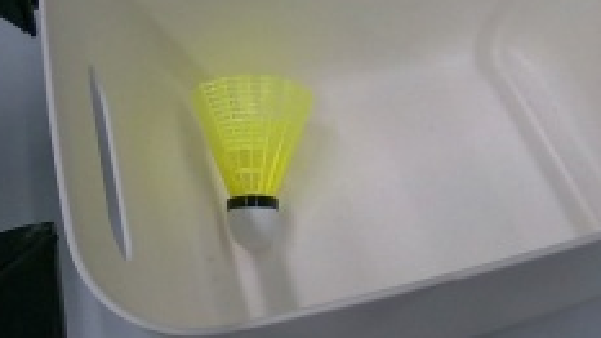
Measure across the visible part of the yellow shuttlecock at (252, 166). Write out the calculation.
Actual size ≈ 8.5 cm
Edges: (252, 76), (252, 248)
Apparent size = 248 - 76 = 172 px
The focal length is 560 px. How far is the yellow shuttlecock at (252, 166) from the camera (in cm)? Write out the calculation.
Depth = focal length · actual size / apparent size = 560 · 8.5 / 172 = 27.7 cm
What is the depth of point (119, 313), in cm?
13.1
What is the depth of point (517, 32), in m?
0.329
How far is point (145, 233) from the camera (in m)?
0.235
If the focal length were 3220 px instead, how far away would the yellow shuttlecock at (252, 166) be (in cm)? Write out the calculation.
Depth = focal length · actual size / apparent size = 3220 · 8.5 / 172 = 159.1 cm
